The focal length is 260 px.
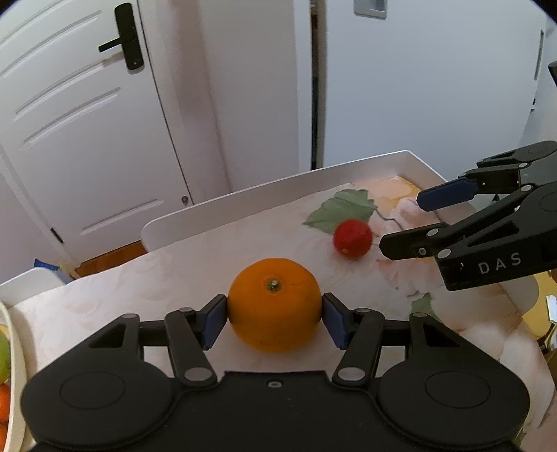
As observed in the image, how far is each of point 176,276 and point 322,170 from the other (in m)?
0.155

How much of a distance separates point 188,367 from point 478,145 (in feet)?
2.129

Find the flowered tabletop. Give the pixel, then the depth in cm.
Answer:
(139,278), 20.1 cm

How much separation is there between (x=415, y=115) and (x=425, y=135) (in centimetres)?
5.6

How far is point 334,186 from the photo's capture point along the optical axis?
0.242m

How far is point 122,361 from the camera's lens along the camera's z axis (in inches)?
2.34

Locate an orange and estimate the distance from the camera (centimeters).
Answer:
(274,304), 13.2 centimeters

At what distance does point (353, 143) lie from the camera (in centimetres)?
31.5

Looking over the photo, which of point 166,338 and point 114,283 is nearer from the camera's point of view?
point 166,338

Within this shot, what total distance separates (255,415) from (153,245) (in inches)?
7.69

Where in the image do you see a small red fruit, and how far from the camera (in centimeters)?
(352, 238), 19.2 centimeters

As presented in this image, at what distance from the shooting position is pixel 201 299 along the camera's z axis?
189 mm

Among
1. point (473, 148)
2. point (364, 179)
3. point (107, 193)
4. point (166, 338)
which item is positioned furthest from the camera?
point (107, 193)

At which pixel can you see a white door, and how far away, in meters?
[87, 122], 0.744 meters

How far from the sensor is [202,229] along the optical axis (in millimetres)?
221

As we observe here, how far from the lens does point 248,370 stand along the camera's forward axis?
0.501ft

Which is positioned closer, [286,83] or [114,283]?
[114,283]

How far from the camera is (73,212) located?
3.196 ft

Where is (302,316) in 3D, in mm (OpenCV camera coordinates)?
(14, 40, 132)

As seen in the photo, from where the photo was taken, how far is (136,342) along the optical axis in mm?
74

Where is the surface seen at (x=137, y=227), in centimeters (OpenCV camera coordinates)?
(-71.7, -6.7, 121.3)
